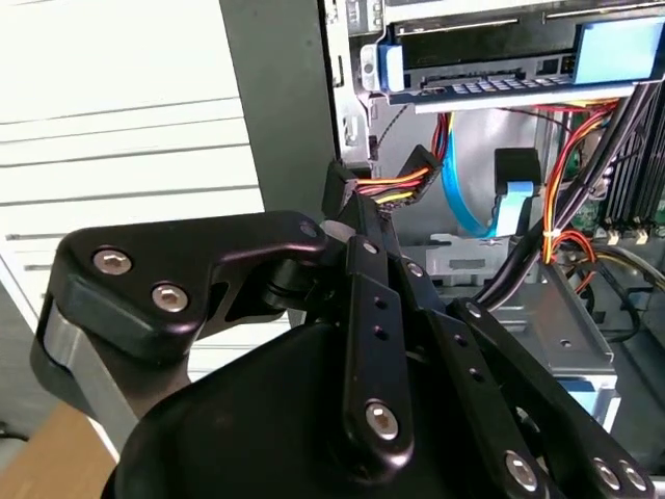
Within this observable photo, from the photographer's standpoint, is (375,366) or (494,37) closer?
(375,366)

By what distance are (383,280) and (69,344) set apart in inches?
2.85

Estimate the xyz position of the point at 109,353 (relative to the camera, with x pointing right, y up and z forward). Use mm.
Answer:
(-38, -18, 70)

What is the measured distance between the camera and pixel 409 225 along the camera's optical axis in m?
0.373

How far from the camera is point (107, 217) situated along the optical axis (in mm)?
413

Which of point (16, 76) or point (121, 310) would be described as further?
point (16, 76)

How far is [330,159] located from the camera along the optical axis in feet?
0.554

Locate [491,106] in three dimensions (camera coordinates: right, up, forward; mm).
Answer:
(69, 61, 177)

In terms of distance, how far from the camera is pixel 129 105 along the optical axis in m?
0.351

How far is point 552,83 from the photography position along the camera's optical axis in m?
0.168

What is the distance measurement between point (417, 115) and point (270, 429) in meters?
0.301

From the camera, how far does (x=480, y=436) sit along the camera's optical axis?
0.070 metres

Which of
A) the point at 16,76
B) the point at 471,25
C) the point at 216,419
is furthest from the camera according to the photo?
the point at 16,76

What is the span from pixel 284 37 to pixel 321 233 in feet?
0.264

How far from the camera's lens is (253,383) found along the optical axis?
0.070m

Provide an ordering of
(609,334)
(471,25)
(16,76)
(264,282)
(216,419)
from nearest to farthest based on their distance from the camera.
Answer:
1. (216,419)
2. (264,282)
3. (471,25)
4. (16,76)
5. (609,334)

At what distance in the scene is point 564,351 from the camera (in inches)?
9.56

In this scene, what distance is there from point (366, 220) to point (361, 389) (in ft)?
0.267

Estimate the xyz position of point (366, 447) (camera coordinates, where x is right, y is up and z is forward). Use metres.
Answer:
(0.005, -0.030, 0.061)

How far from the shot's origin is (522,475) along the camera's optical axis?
6.6cm

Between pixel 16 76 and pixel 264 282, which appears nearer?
pixel 264 282

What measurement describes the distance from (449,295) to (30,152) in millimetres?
413

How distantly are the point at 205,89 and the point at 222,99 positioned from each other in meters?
0.016
